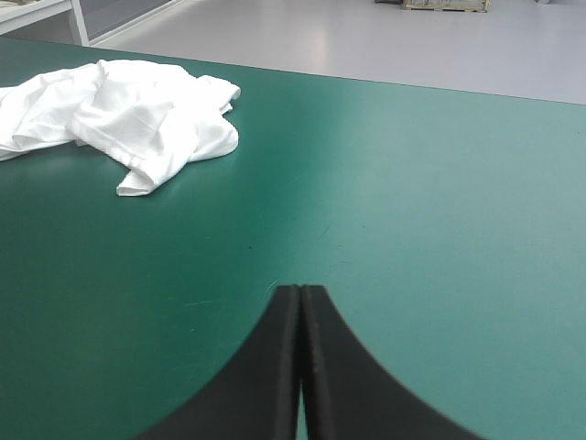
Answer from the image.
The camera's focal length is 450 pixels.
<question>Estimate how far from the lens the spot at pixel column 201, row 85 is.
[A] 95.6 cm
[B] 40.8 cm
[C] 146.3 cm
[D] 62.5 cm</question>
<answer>[D]</answer>
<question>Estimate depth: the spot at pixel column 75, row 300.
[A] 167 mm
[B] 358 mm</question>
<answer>[B]</answer>
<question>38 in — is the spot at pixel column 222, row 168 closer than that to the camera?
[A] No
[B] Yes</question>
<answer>[B]</answer>
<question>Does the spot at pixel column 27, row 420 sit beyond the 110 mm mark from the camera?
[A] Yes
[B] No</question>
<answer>[A]</answer>
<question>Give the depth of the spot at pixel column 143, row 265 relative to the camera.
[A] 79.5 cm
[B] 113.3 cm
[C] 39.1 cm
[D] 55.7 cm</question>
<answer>[C]</answer>
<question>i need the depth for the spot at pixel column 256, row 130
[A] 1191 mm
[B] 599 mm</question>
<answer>[B]</answer>
